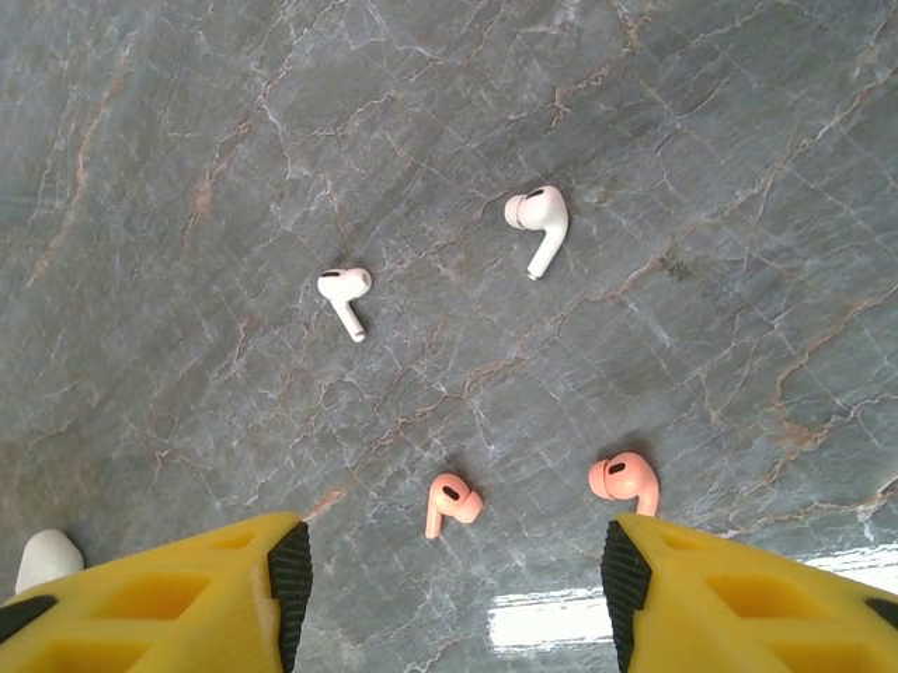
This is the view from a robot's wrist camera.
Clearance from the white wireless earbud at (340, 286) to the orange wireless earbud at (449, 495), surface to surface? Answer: 0.07 meters
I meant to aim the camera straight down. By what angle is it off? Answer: 28 degrees
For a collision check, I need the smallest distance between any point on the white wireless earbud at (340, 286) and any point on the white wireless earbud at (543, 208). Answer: 0.07 meters
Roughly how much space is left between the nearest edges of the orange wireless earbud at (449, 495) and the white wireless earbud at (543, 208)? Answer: 0.08 meters
